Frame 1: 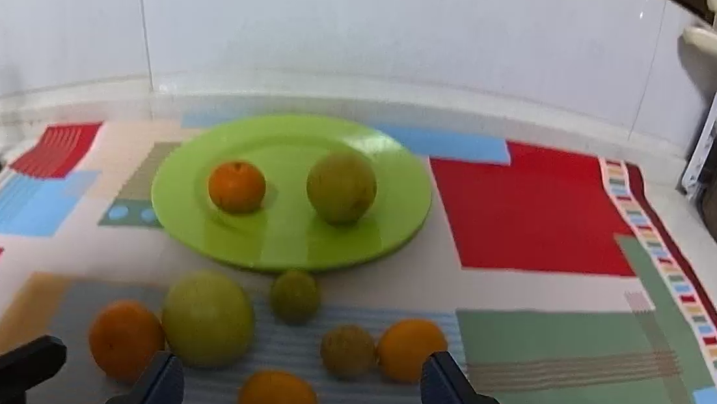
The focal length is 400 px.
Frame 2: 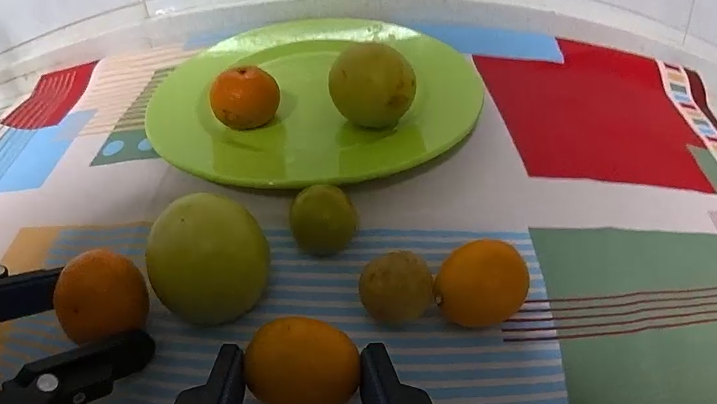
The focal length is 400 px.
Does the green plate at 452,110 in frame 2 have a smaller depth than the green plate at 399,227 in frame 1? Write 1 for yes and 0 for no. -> 1
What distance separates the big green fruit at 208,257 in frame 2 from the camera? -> 13.4 centimeters
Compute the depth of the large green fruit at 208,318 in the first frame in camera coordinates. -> 18.1 centimeters
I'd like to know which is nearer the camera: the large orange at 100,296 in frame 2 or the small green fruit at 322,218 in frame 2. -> the large orange
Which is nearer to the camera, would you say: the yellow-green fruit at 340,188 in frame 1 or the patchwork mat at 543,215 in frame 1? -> the yellow-green fruit
